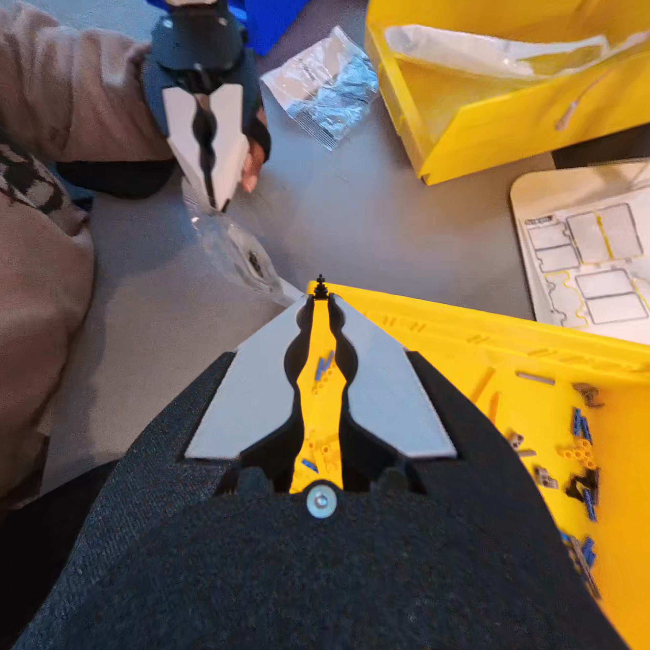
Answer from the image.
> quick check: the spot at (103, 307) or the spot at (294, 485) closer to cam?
The spot at (294, 485)
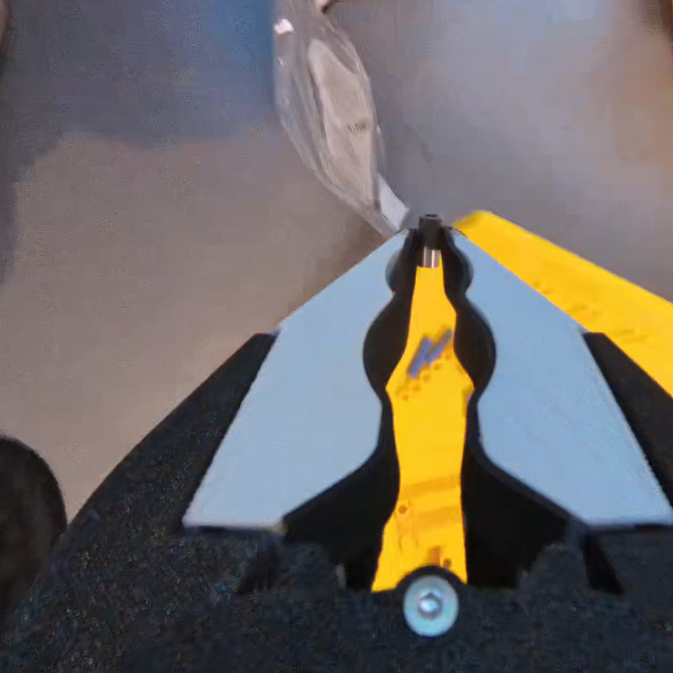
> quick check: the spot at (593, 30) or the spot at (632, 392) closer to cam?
The spot at (632, 392)
